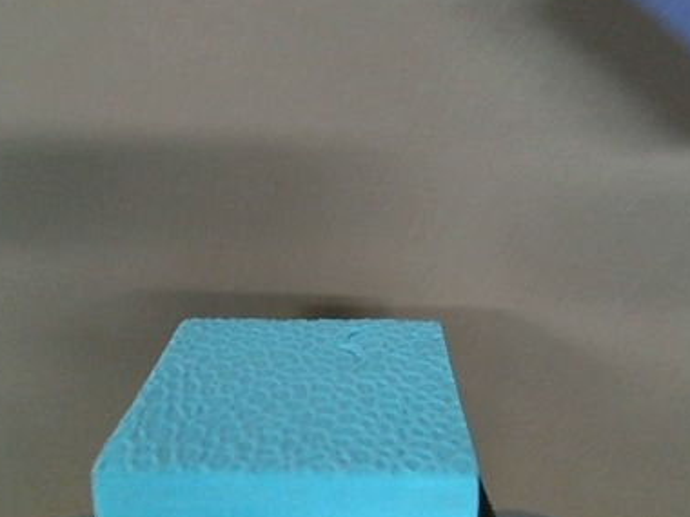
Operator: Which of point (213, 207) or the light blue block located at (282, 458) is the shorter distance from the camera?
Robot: the light blue block located at (282, 458)
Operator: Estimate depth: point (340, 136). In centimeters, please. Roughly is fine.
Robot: roughly 19cm
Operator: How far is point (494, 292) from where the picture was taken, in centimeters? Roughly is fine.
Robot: roughly 19cm
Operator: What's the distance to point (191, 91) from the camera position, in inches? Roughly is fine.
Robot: roughly 8in
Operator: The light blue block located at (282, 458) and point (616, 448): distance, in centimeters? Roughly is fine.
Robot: roughly 12cm
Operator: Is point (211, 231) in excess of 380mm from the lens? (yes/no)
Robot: no
